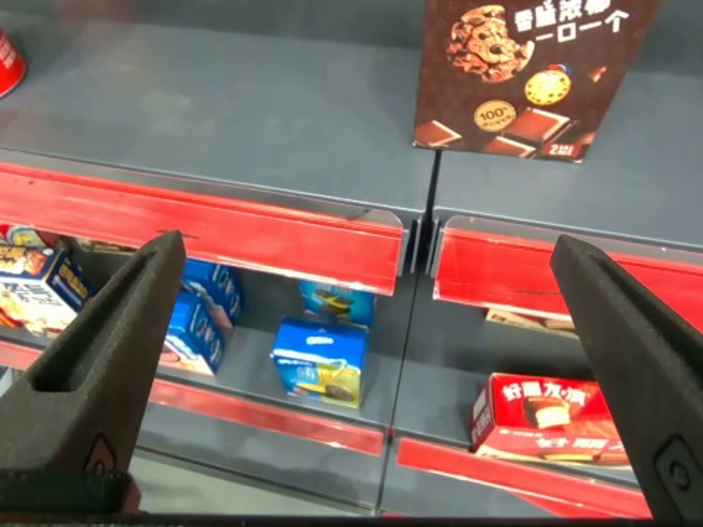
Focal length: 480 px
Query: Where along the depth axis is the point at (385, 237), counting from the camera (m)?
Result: About 0.249 meters
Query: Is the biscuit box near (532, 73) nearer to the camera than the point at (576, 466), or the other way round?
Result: The biscuit box near (532, 73)
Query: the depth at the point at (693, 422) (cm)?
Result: About 7.5 centimeters
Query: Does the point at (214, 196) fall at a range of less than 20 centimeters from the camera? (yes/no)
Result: No
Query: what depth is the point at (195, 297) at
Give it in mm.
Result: About 551 millimeters
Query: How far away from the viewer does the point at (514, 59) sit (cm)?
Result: About 21.6 centimeters
